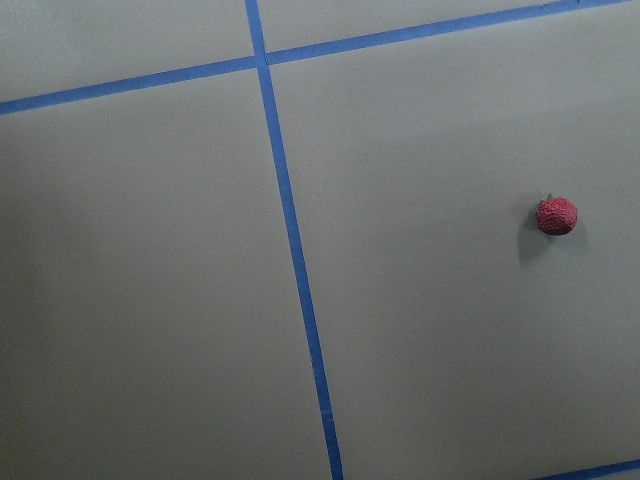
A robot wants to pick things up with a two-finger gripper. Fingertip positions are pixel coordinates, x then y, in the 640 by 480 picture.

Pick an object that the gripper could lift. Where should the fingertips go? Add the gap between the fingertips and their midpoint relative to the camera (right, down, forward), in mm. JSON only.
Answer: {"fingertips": [[547, 248], [549, 185]], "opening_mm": 51, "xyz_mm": [186, -21, 379]}

